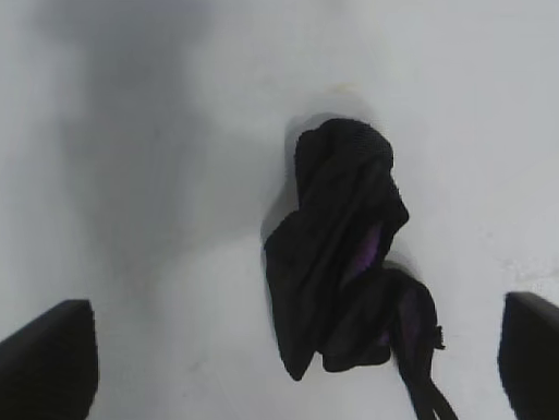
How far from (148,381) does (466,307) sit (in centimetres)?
16.9

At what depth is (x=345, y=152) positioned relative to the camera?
0.253m

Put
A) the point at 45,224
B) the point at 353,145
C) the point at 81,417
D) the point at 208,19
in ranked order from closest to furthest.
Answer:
1. the point at 81,417
2. the point at 353,145
3. the point at 208,19
4. the point at 45,224

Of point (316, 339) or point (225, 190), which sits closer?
point (316, 339)

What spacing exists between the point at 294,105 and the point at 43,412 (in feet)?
0.666

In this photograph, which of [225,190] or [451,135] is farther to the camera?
[225,190]

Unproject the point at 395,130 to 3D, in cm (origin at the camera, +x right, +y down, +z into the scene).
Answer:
(5.5, -3.8, 26.5)

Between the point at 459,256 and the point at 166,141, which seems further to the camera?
the point at 166,141

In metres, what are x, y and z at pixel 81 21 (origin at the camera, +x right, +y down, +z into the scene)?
(-0.107, -0.102, 0.302)

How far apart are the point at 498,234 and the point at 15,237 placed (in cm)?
25.5

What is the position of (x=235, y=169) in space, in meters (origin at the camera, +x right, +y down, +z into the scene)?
(-0.022, -0.021, 0.286)

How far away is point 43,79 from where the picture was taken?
0.309 metres

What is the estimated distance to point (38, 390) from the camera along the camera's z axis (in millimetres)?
98

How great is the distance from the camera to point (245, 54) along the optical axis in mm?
281

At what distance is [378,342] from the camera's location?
0.258 meters

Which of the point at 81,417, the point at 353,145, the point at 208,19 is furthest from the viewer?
the point at 208,19

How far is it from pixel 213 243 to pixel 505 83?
161 mm

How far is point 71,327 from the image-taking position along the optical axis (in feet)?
0.359

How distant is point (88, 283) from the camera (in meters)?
0.310

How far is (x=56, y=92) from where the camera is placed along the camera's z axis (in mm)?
307

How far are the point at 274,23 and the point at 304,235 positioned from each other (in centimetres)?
10.8

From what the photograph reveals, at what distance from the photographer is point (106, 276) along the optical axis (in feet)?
1.009
